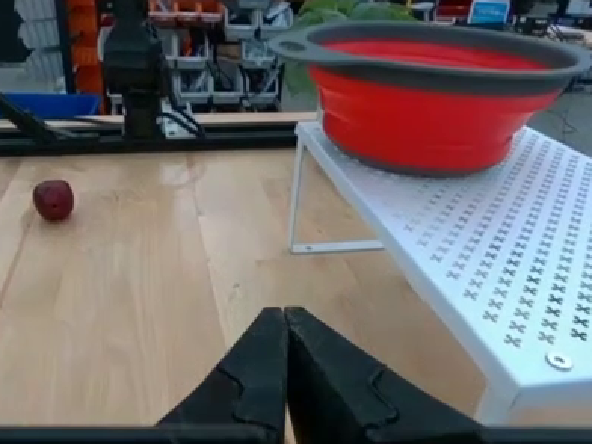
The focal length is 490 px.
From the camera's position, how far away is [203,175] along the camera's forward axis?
667mm

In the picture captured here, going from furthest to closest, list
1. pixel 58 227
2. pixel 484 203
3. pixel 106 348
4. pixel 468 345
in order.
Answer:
pixel 58 227
pixel 106 348
pixel 484 203
pixel 468 345

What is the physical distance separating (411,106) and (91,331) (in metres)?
0.294

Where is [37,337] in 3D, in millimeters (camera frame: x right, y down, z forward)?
(-208, 93, 363)

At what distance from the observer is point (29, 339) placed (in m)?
0.362

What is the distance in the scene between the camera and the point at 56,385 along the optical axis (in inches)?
12.80

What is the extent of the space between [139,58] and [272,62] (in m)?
1.788

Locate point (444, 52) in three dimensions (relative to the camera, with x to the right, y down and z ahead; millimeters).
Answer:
(129, -149, 453)

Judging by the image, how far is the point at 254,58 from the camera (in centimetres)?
231.7

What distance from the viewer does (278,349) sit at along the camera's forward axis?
3.17 inches

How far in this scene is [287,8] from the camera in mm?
2293

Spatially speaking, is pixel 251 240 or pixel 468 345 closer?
pixel 468 345

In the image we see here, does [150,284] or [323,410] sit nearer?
[323,410]

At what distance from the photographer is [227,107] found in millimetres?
2363

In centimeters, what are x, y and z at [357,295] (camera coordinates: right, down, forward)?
(5.5, 6.9, 46.1)

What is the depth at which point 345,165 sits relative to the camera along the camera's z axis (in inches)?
14.48

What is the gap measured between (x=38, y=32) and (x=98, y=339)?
269.4cm

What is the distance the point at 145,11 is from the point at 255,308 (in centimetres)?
46.0

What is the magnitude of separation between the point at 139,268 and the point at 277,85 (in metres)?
2.079

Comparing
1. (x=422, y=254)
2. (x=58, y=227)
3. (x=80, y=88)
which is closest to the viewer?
(x=422, y=254)

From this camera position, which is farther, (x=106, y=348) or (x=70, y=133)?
(x=70, y=133)

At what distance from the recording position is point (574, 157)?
0.426 meters

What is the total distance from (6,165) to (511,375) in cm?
67.7
